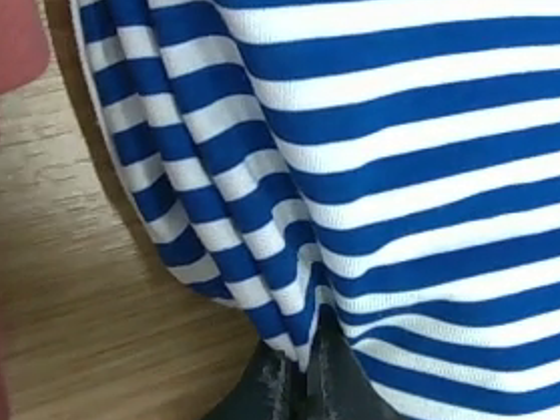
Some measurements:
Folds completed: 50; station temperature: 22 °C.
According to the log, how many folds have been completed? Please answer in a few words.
50 folds
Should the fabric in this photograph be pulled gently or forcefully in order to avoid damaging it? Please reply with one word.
Gently
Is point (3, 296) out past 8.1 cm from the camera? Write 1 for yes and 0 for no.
1
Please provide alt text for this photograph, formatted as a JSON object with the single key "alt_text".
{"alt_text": "Dark gripper tips gathering a blue and white striped fabric above a wooden surface."}
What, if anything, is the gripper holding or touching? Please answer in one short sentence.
The gripper is pinching a blue and white striped fabric.
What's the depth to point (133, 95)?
12.2 cm.
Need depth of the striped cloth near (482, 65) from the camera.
13.4 cm.
